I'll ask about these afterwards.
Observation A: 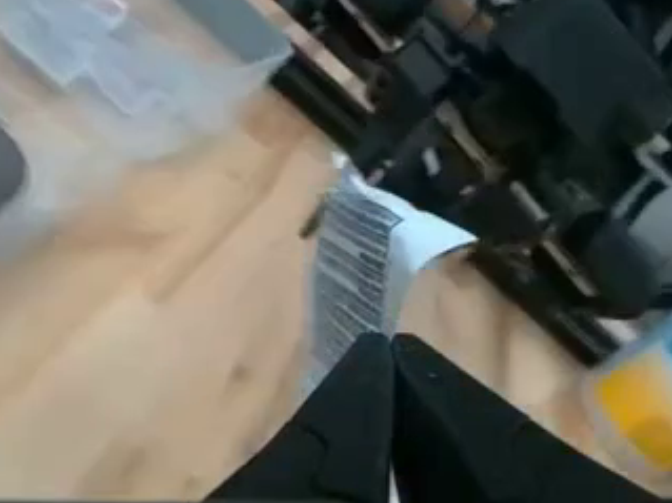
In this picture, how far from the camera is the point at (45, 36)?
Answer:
The range from the camera to the point at (45, 36) is 429 mm.
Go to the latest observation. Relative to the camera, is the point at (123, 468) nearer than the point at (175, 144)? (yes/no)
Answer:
yes
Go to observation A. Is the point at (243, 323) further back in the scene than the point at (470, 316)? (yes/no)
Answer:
no
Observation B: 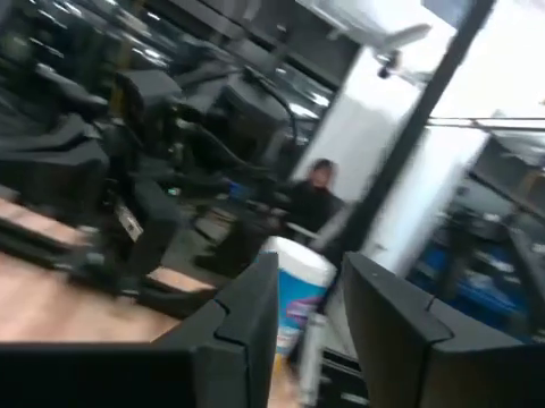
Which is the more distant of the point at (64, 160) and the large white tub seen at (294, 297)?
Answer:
Looking at the point at (64, 160) and the large white tub seen at (294, 297), the one further back is the large white tub seen at (294, 297).
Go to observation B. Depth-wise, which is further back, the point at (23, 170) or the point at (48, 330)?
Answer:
Of the point at (23, 170) and the point at (48, 330), the one with the larger depth is the point at (48, 330).
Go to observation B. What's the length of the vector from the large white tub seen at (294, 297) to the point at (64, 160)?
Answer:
The point at (64, 160) lies at a distance from the large white tub seen at (294, 297) of about 375 mm.
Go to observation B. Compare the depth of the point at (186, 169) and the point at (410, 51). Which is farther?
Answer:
Comparing the point at (186, 169) with the point at (410, 51), the object at greater depth is the point at (410, 51).
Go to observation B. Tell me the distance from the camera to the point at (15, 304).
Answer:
The distance between the lens and the point at (15, 304) is 481 mm.
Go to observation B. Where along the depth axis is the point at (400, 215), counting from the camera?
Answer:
Relative to the camera, the point at (400, 215) sits at a depth of 4518 mm.
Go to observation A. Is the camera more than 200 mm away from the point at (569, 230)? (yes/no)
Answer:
yes
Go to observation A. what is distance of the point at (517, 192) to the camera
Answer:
The depth at the point at (517, 192) is 264 mm.
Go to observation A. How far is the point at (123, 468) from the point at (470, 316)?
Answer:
The segment joining the point at (123, 468) and the point at (470, 316) has a length of 363 mm.
